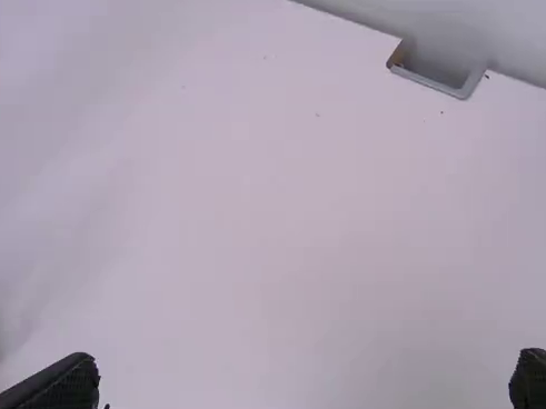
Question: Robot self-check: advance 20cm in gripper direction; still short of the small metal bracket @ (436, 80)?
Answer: Yes

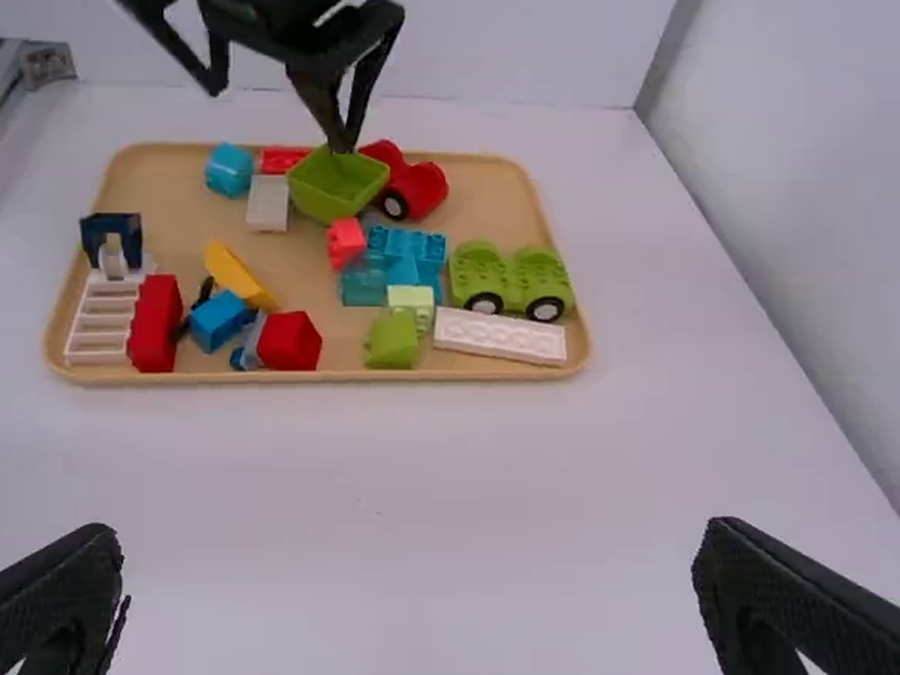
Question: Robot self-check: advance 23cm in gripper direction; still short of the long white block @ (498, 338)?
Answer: Yes

